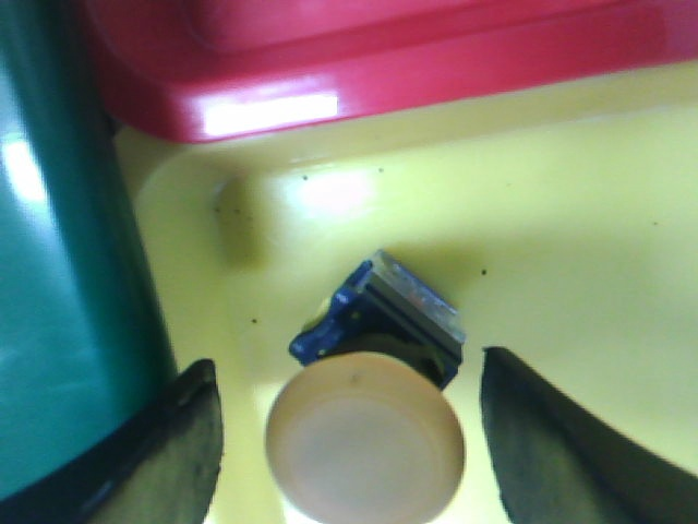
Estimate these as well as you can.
Q1. What is the two-direction offset between the gripper axis and the yellow tray at pixel (541, 204)?
A1. Right 0.054 metres and up 0.028 metres

Q2. So how far away from us is the red tray at pixel (192, 70) in this picture?
A2. 0.140 metres

Q3. How far is the yellow tray at pixel (541, 204) from me, looking through this camera?
A3. 0.157 metres

Q4. Tell me which way, left or right, the TCP should go for the red tray at pixel (192, 70).
A4. Left

